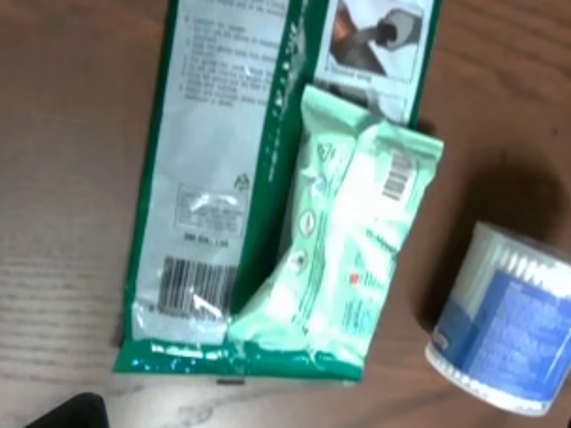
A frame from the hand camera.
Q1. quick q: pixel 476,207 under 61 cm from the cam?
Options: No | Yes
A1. Yes

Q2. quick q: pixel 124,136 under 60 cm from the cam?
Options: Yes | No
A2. Yes

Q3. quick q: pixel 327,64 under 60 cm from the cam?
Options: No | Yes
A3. Yes

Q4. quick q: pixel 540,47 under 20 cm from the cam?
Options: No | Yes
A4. No

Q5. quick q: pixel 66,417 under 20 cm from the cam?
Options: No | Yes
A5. Yes

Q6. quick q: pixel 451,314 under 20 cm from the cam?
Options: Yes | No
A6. No

